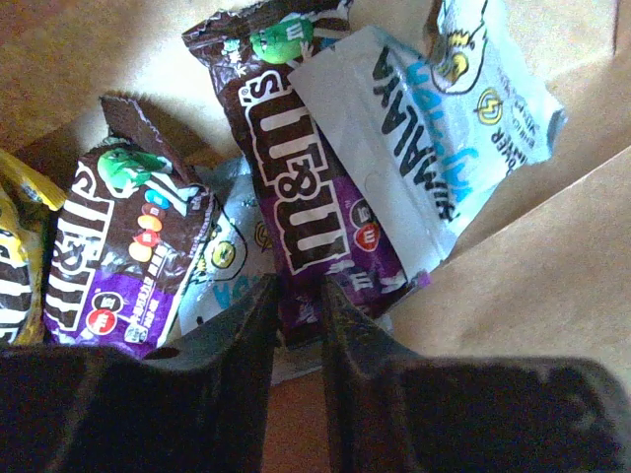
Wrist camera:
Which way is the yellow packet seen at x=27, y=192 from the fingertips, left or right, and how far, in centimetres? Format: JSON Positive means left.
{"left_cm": 9.5}
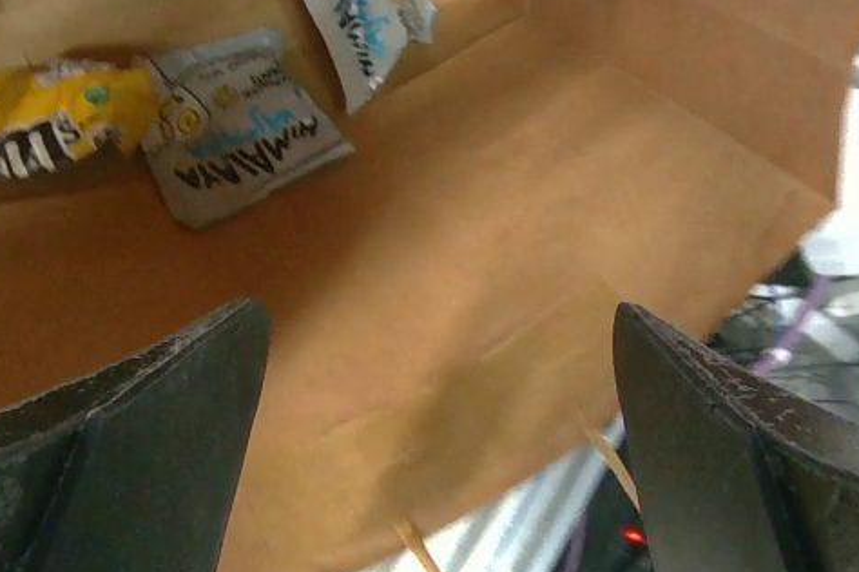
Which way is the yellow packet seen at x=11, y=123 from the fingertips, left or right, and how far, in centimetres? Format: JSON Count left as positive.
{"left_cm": 20.2}
